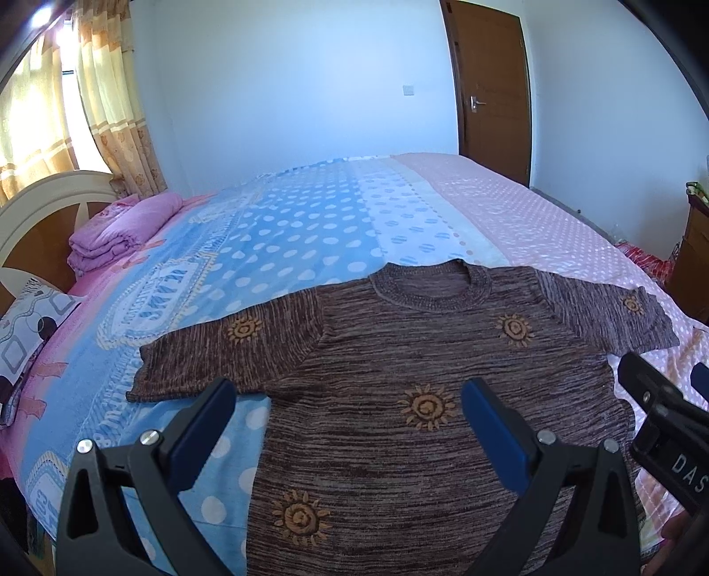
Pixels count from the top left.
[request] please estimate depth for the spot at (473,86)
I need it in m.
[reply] 1.585
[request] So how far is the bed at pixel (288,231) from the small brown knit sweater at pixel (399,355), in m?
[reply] 0.461
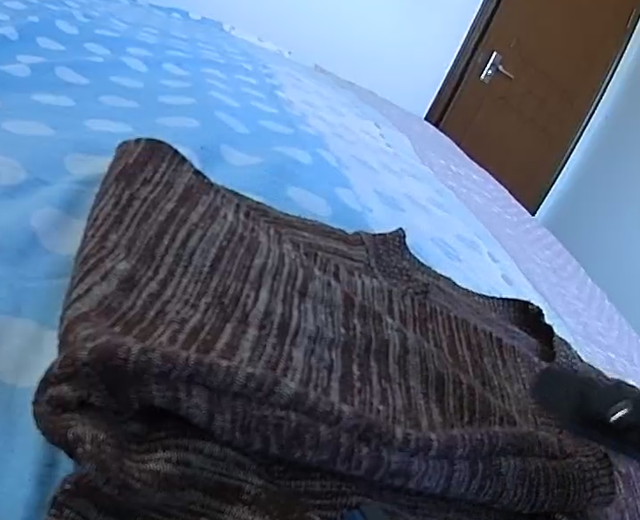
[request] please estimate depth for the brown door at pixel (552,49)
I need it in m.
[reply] 2.356
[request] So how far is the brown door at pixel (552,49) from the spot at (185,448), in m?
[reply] 2.779
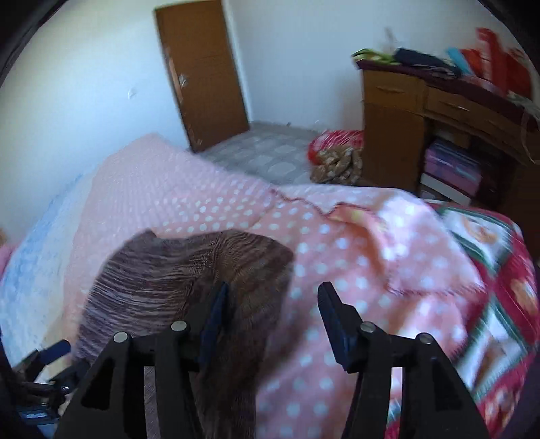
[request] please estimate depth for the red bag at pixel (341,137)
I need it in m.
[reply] 1.338
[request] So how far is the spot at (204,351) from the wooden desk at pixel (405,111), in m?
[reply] 1.015
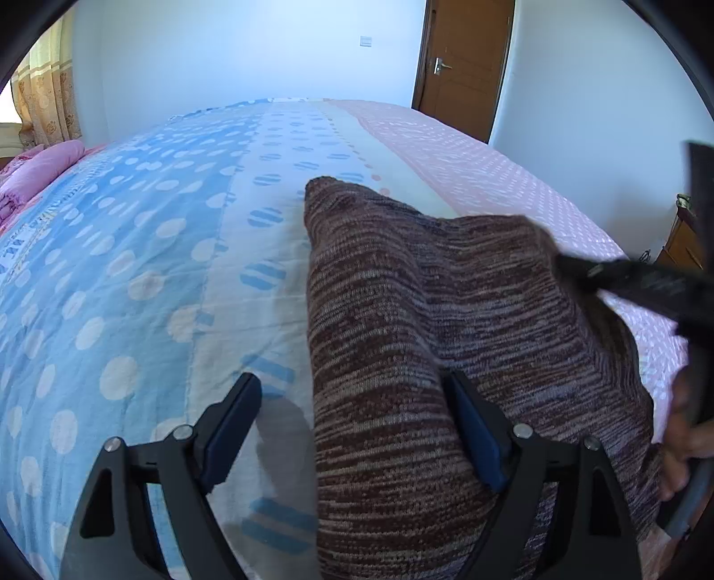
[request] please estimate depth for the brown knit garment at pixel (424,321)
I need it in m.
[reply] 0.109
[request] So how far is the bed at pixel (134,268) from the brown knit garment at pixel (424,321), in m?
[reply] 0.210
